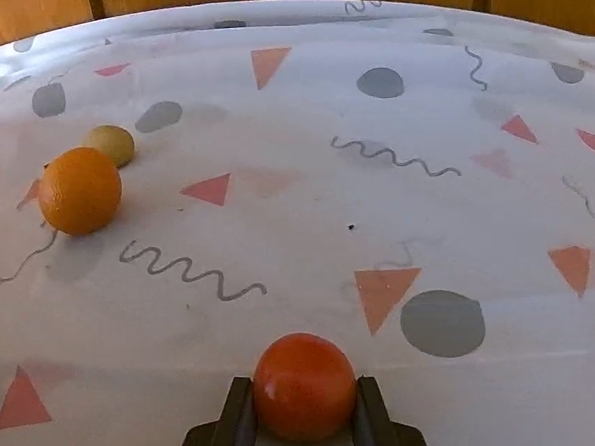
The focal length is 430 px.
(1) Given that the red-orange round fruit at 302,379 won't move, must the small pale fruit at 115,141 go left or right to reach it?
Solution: right
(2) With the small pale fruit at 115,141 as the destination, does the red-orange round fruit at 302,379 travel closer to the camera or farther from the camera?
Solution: farther
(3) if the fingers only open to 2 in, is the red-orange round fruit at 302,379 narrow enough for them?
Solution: yes
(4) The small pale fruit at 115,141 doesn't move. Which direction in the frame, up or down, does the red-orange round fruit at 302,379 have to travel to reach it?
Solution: up
